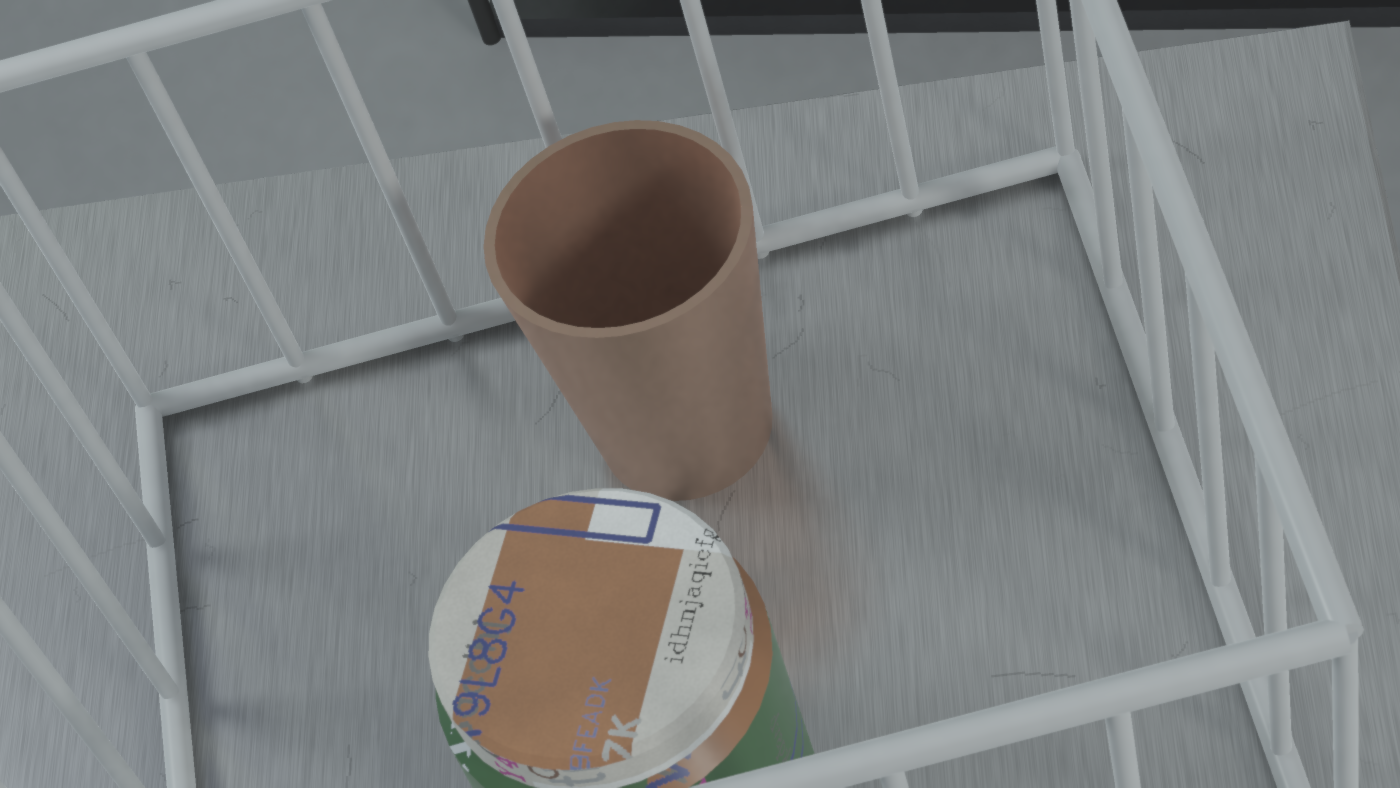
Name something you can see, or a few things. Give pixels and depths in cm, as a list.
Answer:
- jar [608,652]: 64.7 cm

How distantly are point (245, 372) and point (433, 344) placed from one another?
5.6 centimetres

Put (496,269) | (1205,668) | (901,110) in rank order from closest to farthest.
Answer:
(1205,668) → (496,269) → (901,110)

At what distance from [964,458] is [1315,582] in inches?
8.81

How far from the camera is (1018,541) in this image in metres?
0.763

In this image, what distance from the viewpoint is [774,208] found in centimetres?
84.6

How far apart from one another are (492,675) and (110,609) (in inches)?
5.45

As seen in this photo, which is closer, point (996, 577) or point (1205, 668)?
point (1205, 668)

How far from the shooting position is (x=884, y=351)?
0.808 metres

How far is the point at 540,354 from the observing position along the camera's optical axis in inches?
29.19

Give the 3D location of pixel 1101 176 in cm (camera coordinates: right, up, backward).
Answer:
(10.8, 5.8, -75.4)

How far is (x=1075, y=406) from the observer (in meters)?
0.785

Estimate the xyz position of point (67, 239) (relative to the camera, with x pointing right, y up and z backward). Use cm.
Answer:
(-20.1, 4.9, -89.4)

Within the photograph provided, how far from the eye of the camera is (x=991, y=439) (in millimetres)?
784

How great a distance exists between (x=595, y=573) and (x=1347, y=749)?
17.7 centimetres

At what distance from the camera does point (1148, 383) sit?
774mm

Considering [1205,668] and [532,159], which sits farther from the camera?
[532,159]

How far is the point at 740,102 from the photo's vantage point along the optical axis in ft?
5.674
